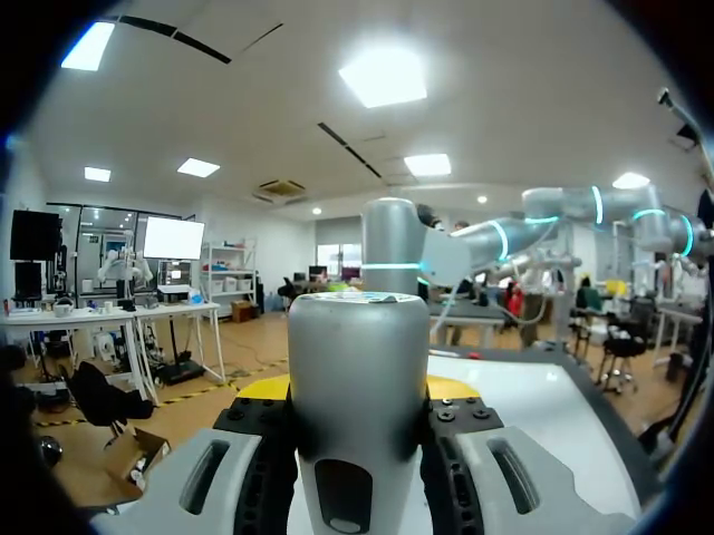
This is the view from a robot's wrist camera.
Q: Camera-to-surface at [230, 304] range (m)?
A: 4.18 m, roughly.
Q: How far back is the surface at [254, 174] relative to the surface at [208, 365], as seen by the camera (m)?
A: Looks like 1.32 m.
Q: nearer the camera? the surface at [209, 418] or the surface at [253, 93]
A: Closer: the surface at [209, 418]
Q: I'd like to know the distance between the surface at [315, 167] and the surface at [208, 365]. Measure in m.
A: Roughly 3.07 m.
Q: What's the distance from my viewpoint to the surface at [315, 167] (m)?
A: I'd say 3.31 m.
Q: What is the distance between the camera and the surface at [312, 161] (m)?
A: 3.10 m.
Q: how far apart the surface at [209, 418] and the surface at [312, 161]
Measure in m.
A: approx 3.32 m
